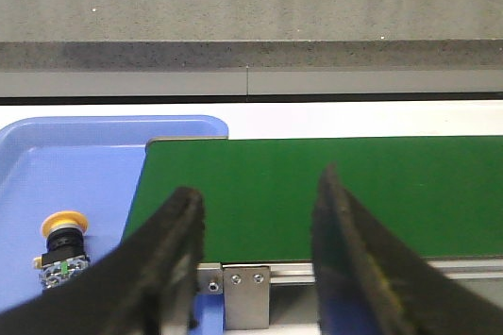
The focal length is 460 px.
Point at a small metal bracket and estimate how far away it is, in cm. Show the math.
Pixel: (245, 281)
Edge pixels: (225, 297), (269, 297)
Size in the image = 269 - 225 = 44 px
Physical size ≈ 3.3 cm
Depth = focal length * physical size / size in the image = 460 * 3.3 / 44 = 34.5 cm
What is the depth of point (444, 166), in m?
0.422
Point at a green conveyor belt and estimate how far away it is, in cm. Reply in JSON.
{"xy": [455, 195], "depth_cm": 39.0}
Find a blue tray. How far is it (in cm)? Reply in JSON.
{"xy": [41, 167], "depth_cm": 51.7}
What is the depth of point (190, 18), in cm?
65.4
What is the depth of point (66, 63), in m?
0.601
